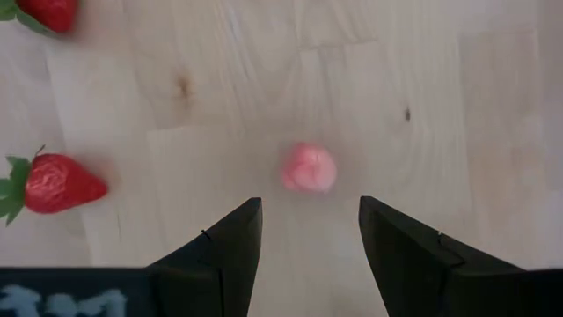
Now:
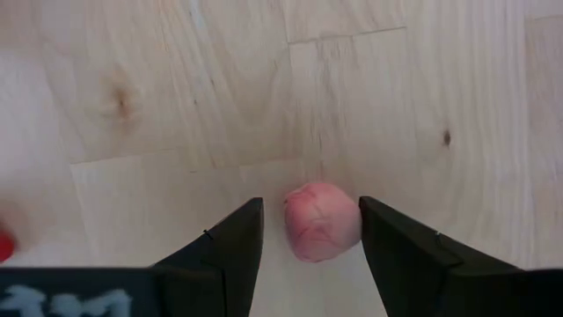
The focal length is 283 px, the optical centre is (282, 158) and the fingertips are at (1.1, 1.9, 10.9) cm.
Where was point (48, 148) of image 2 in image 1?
[133, 120]
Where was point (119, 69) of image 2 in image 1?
[183, 64]
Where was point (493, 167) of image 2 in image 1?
[440, 137]
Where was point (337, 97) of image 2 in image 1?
[331, 87]
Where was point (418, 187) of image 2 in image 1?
[387, 150]
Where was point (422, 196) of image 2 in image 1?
[390, 157]
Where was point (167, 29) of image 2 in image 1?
[216, 37]
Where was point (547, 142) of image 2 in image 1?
[476, 119]
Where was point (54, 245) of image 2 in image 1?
[133, 190]
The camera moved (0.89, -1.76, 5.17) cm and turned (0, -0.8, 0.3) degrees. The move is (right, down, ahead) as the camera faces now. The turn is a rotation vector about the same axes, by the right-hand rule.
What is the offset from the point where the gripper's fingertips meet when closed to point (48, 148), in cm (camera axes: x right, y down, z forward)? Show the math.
Same point in image 1: (133, 120)
Lens distortion: small
With the camera's turn undone = (133, 120) rotated by (0, 0.8, -0.3) degrees = (138, 121)
Shift in x = 138 - 48 = 90 px
Pixels from centre = 138 - 282 = -144 px
Depth = (focal length * move right - pixels from centre * move ahead) / shift = (283 * 0.89 - (-144) * 5.17) / 90 = (251.87 - (-744.48)) / 90 = 996.35 / 90 = 11.1 cm
Right of the camera = (x - centre x) * depth / focal length = (48 - 282) * 11.1 / 283 = -9.2 cm
Down from the camera = (y - centre y) * depth / focal length = (148 - 158) * 11.1 / 283 = -0.4 cm
From the fingertips = (right, down, depth) - fingertips = (-9.2, -0.4, 11.1) - (1.1, 1.9, 10.9) = (-10.3, -2.3, 0.2) cm
Between the fingers? no
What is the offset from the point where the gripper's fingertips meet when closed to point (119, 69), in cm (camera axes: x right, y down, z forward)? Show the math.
Same point in image 1: (183, 64)
Lens distortion: small
With the camera's turn undone = (183, 64) rotated by (0, 0.8, -0.3) degrees = (187, 65)
Shift in x = 187 - 119 = 68 px
Pixels from centre = 187 - 282 = -95 px
Depth = (focal length * move right - pixels from centre * move ahead) / shift = (283 * 0.89 - (-95) * 5.17) / 68 = (251.87 - (-491.15)) / 68 = 743.02 / 68 = 10.9 cm
Right of the camera = (x - centre x) * depth / focal length = (119 - 282) * 10.9 / 283 = -6.3 cm
Down from the camera = (y - centre y) * depth / focal length = (69 - 158) * 10.9 / 283 = -3.4 cm
From the fingertips = (right, down, depth) - fingertips = (-6.3, -3.4, 10.9) - (1.1, 1.9, 10.9) = (-7.4, -5.3, 0.0) cm
Between the fingers? no
